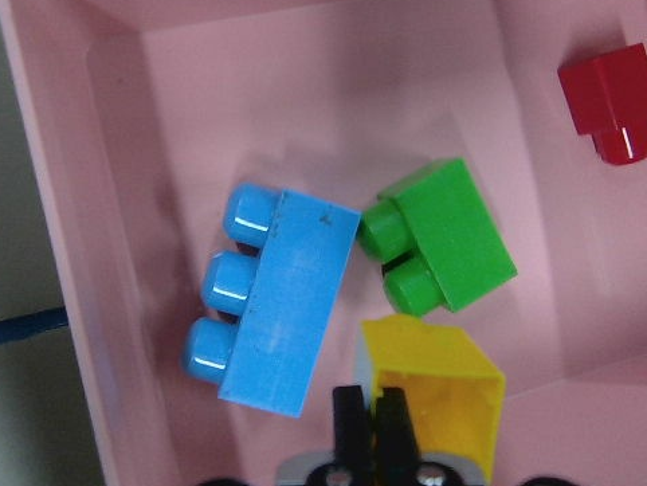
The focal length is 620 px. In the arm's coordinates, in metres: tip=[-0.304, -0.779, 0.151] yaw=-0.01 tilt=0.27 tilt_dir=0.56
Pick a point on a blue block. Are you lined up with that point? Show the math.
Blue block: pixel (281, 292)
Going straight down, the gripper lands at: (299, 336)
Error right in the image ≈ -0.007 m
Error up in the image ≈ 0.020 m
Image right, in the arm's axes = (cos(yaw), sin(yaw)) = (cos(-0.01), sin(-0.01)) = (1.000, -0.010)
Image up, in the arm's axes = (-sin(yaw), cos(yaw)) = (0.010, 1.000)
Move = error right × image right + error up × image up = -0.007 × (1.000, -0.010) + 0.020 × (0.010, 1.000) = (-0.007, 0.020) m
Target = tip + move = (-0.304, -0.779) + (-0.007, 0.020) = (-0.311, -0.759) m
Length of the move = √((-0.007)² + 0.020²) = 0.021 m
Lined up (within 0.02 m)? 0.021 ≥ 0.02, so no
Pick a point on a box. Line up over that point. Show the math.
Box: pixel (317, 46)
Going straight down, the gripper lands at: (299, 336)
Error right in the image ≈ 0.018 m
Error up in the image ≈ 0.138 m
Image right, in the arm's axes = (cos(yaw), sin(yaw)) = (cos(-0.01), sin(-0.01)) = (1.000, -0.010)
Image up, in the arm's axes = (-sin(yaw), cos(yaw)) = (0.010, 1.000)
Move = error right × image right + error up × image up = 0.018 × (1.000, -0.010) + 0.138 × (0.010, 1.000) = (0.019, 0.138) m
Target = tip + move = (-0.304, -0.779) + (0.019, 0.138) = (-0.285, -0.641) m
Length of the move = √(0.019² + 0.138²) = 0.139 m
Already lined up (within 0.02 m)? 0.139 ≥ 0.02, so no
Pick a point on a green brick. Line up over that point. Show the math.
Green brick: pixel (430, 231)
Going straight down, the gripper lands at: (299, 336)
Error right in the image ≈ 0.062 m
Error up in the image ≈ 0.045 m
Image right, in the arm's axes = (cos(yaw), sin(yaw)) = (cos(-0.01), sin(-0.01)) = (1.000, -0.010)
Image up, in the arm's axes = (-sin(yaw), cos(yaw)) = (0.010, 1.000)
Move = error right × image right + error up × image up = 0.062 × (1.000, -0.010) + 0.045 × (0.010, 1.000) = (0.062, 0.044) m
Target = tip + move = (-0.304, -0.779) + (0.062, 0.044) = (-0.242, -0.735) m
Length of the move = √(0.062² + 0.044²) = 0.076 m
Already lined up (within 0.02 m)? 0.076 ≥ 0.02, so no
